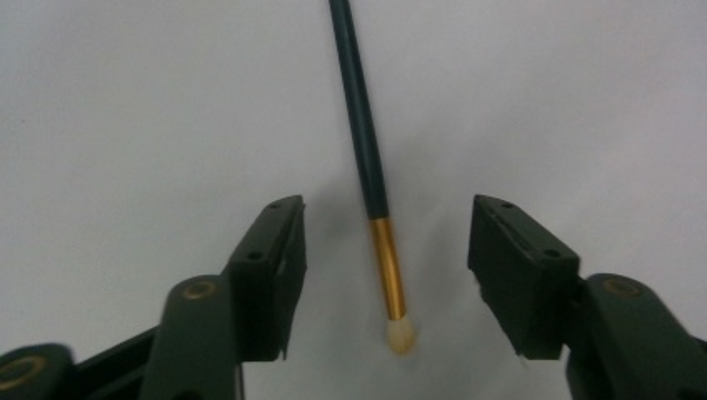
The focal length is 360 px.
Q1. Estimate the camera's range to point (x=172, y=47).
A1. ~119 mm

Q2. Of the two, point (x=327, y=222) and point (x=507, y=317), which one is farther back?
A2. Point (x=327, y=222)

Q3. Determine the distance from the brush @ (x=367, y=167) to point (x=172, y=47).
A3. ~76 mm

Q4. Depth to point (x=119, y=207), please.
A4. ~124 mm

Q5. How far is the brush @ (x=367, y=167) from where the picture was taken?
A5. ~122 mm

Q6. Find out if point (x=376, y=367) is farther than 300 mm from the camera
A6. No

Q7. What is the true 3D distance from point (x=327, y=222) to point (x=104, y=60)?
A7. ~91 mm

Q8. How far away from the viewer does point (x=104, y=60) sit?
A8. ~118 mm

